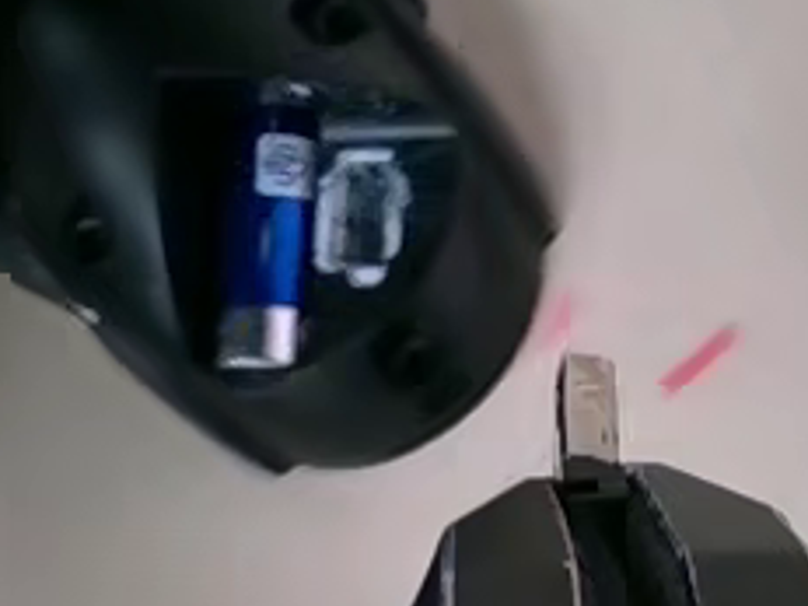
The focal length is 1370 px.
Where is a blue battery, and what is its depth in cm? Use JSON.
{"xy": [267, 232], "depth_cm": 17.6}
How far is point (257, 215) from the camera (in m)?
0.177
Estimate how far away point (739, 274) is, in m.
0.186
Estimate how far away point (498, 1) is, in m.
0.199
